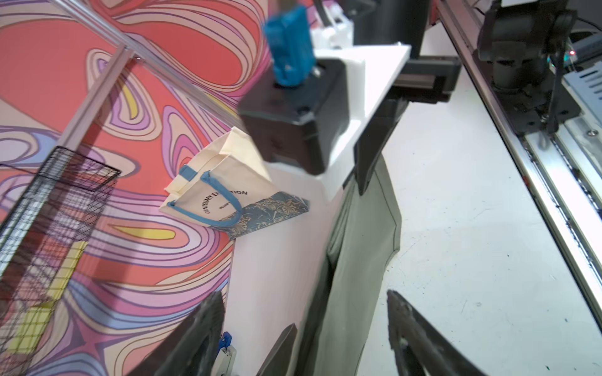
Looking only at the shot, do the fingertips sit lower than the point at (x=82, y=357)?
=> No.
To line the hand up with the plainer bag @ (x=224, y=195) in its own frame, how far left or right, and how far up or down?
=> Left by 7.1 in, then down by 6.0 in.
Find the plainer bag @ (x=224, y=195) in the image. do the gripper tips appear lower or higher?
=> Lower.
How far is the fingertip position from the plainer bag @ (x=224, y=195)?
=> 17.1 in.
